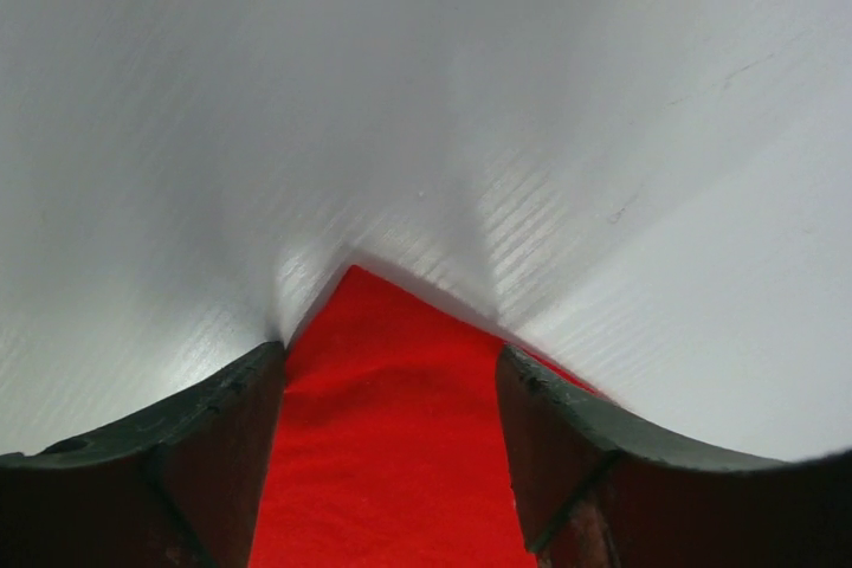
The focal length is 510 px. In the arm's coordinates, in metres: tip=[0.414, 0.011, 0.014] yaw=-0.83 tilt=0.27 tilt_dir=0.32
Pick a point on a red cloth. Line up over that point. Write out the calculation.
Red cloth: pixel (388, 496)
Where the gripper would land: (384, 347)
Error right in the picture ≈ 0.001 m
Error up in the picture ≈ -0.076 m
Picture right, in the arm's axes = (cos(yaw), sin(yaw)) = (cos(-0.83), sin(-0.83)) = (0.675, -0.738)
Picture up, in the arm's axes = (-sin(yaw), cos(yaw)) = (0.738, 0.675)
Move = error right · picture right + error up · picture up = 0.001 · (0.675, -0.738) + (-0.076) · (0.738, 0.675) = (-0.055, -0.052) m
New position = tip + move = (0.414, 0.011) + (-0.055, -0.052) = (0.359, -0.041) m
Distance to move = √((-0.055)² + (-0.052)²) = 0.076 m
Lined up before the move (within 0.02 m)? 0.076 ≥ 0.02, so no
